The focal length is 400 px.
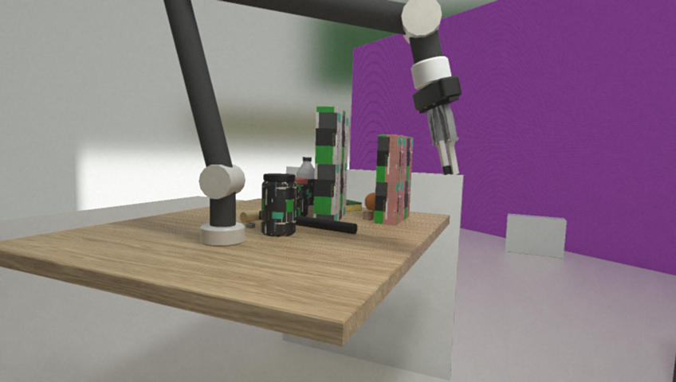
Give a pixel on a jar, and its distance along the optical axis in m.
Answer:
[278, 204], 0.852 m

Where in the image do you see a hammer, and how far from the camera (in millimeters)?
(308, 222), 967 millimeters

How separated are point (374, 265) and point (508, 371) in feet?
4.175

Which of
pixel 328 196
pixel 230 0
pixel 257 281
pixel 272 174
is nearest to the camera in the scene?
pixel 257 281

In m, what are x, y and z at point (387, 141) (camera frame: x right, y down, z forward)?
(0.129, -0.129, 1.038)

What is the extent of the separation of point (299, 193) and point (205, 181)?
0.381 m

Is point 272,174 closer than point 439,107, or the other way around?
point 439,107

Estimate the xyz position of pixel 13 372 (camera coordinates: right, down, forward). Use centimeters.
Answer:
(-120.2, 67.3, 149.0)

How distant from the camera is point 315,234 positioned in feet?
2.967

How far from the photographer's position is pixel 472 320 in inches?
82.41

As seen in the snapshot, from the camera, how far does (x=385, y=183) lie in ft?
3.442

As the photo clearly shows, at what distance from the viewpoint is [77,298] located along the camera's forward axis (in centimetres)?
222.1

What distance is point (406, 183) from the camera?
3.727 ft

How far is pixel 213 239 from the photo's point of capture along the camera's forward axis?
0.758 meters

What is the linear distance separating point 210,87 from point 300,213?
456 mm

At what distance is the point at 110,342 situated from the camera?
1.735m

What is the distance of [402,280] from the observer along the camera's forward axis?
5.140ft

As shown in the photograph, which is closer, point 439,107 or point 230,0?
point 439,107

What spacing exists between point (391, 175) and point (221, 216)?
0.462 m

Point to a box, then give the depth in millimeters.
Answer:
[393, 179], 1040 millimeters
